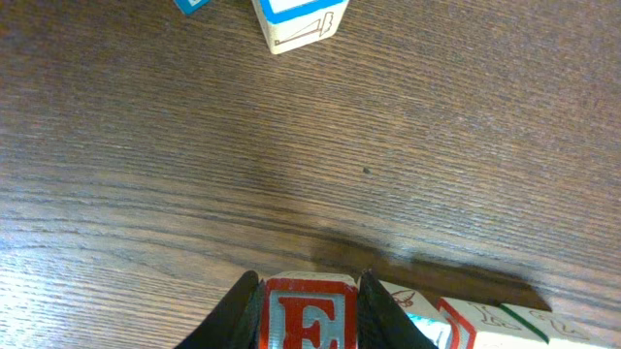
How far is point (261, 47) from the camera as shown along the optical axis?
135 mm

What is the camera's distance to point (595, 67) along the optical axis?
5.81 inches

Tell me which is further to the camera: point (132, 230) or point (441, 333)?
point (132, 230)

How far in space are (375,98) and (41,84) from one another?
0.141 m

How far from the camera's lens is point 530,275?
0.150 metres

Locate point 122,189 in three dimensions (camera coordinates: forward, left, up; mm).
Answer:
(133, 79, -7)

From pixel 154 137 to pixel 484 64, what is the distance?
150 mm

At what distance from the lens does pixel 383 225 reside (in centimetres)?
14.3

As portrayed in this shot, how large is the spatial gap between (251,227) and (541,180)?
13.8cm

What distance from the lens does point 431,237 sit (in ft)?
0.477

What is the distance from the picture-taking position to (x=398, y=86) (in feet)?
0.461

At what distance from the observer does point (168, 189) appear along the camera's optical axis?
13.5cm

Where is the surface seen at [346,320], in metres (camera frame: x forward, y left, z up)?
(0.080, -0.010, -0.038)

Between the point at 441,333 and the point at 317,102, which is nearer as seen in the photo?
the point at 441,333

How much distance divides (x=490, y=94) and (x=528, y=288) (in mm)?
95

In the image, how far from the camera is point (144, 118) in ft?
0.435

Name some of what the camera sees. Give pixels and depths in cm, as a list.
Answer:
- blue-topped block [302,19]: 10.8 cm
